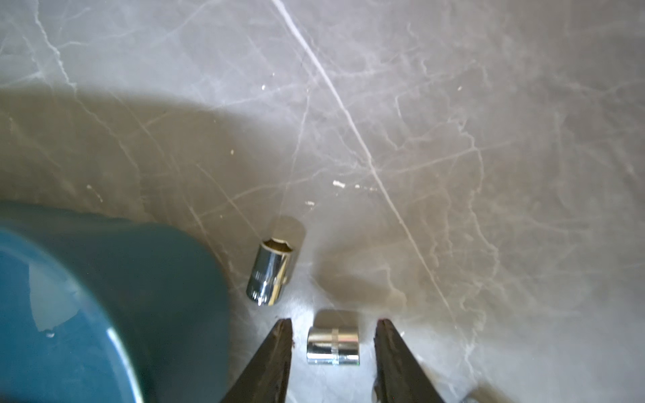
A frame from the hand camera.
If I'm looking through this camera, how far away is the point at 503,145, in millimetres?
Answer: 109 mm.
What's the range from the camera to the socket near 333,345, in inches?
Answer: 4.5 in.
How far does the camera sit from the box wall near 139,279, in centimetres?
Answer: 7.5 cm.
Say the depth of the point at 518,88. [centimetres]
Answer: 10.7 cm.
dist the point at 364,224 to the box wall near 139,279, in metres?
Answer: 0.093 m.
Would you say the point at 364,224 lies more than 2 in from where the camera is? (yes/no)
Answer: Yes.
